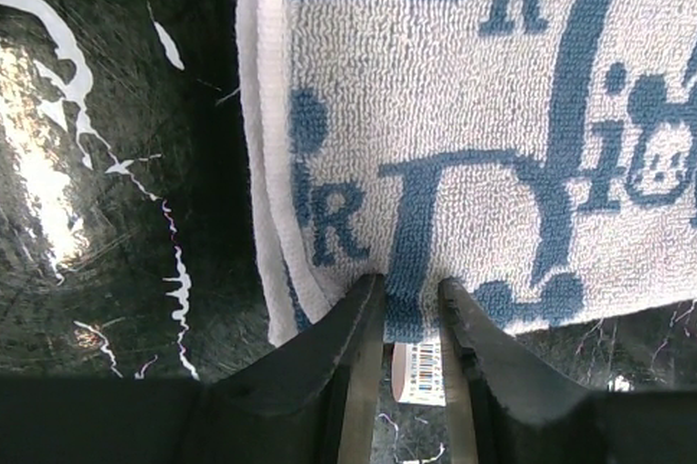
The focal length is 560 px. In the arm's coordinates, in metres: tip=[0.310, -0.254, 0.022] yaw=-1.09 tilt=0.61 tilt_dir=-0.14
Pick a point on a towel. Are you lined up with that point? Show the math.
Towel: at (572, 88)
Where the gripper would land if lowered straight down: (408, 295)
Error right in the image: about 0.040 m
Error up in the image: about 0.053 m
Image right, in the arm's axes = (cos(yaw), sin(yaw)) = (cos(-1.09), sin(-1.09)) = (0.462, -0.887)
Image up, in the arm's axes = (-sin(yaw), cos(yaw)) = (0.887, 0.462)
Move = error right * image right + error up * image up = 0.040 * (0.462, -0.887) + 0.053 * (0.887, 0.462) = (0.065, -0.011) m
Goal = tip + move = (0.310, -0.254) + (0.065, -0.011) = (0.375, -0.265) m
Length of the move = sqrt(0.065^2 + (-0.011)^2) = 0.066 m
Lined up (within 0.02 m)? 0.066 >= 0.02, so no
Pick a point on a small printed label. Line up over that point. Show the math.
Small printed label: at (416, 369)
Where the gripper would land if lowered straight down: (408, 295)
Error right in the image: about 0.004 m
Error up in the image: about -0.026 m
Image right, in the arm's axes = (cos(yaw), sin(yaw)) = (cos(-1.09), sin(-1.09)) = (0.462, -0.887)
Image up, in the arm's axes = (-sin(yaw), cos(yaw)) = (0.887, 0.462)
Move = error right * image right + error up * image up = 0.004 * (0.462, -0.887) + (-0.026) * (0.887, 0.462) = (-0.021, -0.016) m
Goal = tip + move = (0.310, -0.254) + (-0.021, -0.016) = (0.289, -0.270) m
Length of the move = sqrt((-0.021)^2 + (-0.016)^2) = 0.026 m
Already lined up (within 0.02 m)? 0.026 >= 0.02, so no
